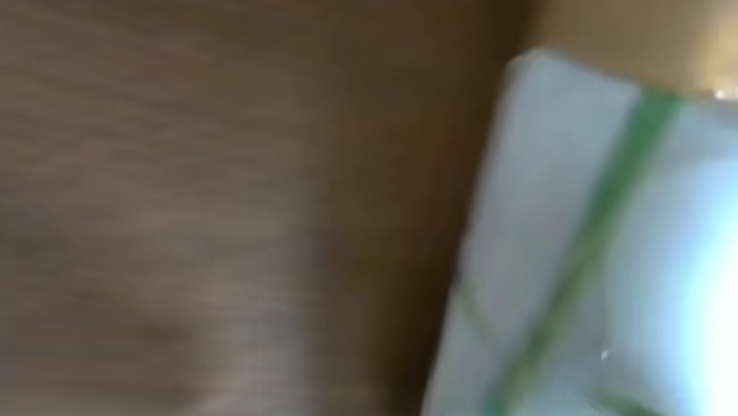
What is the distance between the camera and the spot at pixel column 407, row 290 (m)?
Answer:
0.104m
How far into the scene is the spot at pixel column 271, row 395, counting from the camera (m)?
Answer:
0.106m
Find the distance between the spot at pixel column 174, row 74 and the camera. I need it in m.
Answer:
0.087m
